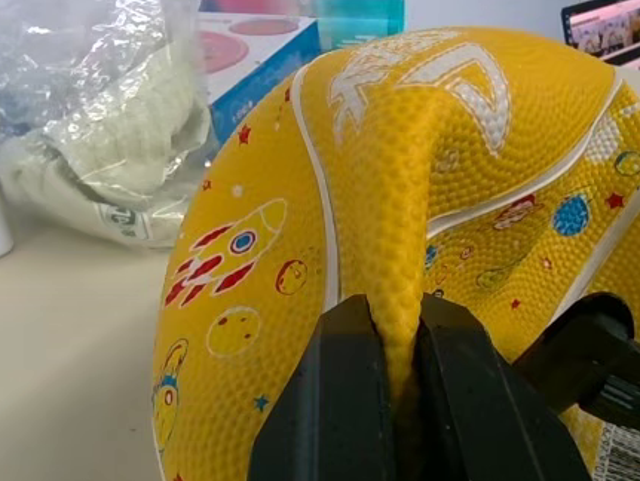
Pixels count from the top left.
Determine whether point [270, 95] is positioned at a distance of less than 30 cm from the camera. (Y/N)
Y.

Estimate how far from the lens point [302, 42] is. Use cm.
It's roughly 51.0 cm from the lens.

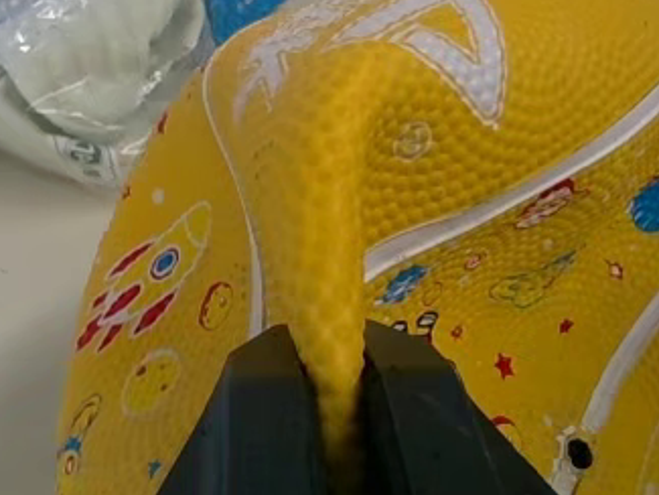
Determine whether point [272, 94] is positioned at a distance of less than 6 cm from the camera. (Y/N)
N.

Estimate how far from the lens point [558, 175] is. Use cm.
It's roughly 13.4 cm from the lens.

